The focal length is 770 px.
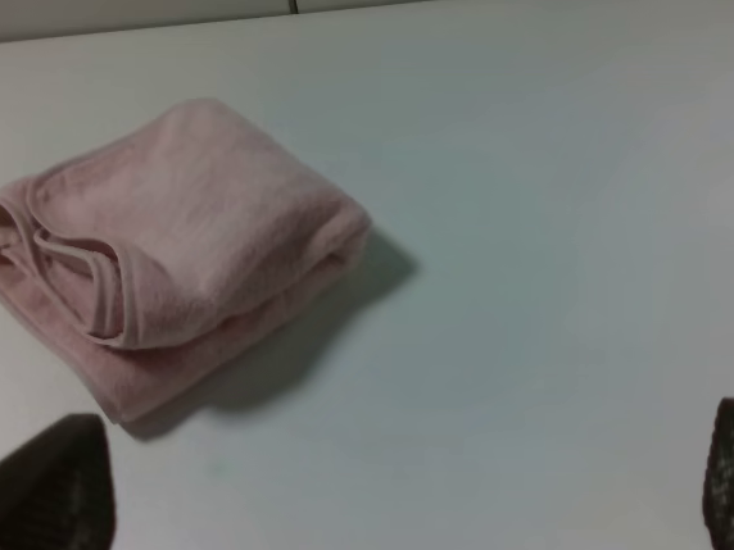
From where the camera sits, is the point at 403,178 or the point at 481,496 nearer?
the point at 481,496

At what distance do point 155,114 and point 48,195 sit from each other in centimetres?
14.0

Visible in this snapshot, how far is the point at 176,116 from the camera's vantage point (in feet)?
1.68

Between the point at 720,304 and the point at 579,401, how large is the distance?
103mm

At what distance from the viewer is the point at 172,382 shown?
0.42 metres

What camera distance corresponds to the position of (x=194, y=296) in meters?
0.40

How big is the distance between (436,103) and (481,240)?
0.448 ft

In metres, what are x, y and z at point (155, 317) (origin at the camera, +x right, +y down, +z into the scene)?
(-0.104, 0.021, 0.385)

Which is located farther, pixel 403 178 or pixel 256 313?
pixel 403 178

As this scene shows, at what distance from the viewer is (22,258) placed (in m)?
0.46

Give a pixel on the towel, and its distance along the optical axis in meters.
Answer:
(176, 250), 0.431 meters

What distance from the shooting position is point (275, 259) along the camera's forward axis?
426 millimetres

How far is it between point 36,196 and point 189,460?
18.9 cm

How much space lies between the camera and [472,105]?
0.56m

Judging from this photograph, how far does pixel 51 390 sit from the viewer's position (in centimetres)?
44.7

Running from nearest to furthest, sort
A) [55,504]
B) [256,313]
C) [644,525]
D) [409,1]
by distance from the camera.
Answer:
1. [55,504]
2. [644,525]
3. [256,313]
4. [409,1]

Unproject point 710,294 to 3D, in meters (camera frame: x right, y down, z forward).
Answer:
(0.194, 0.011, 0.438)

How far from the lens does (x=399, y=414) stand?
0.41m
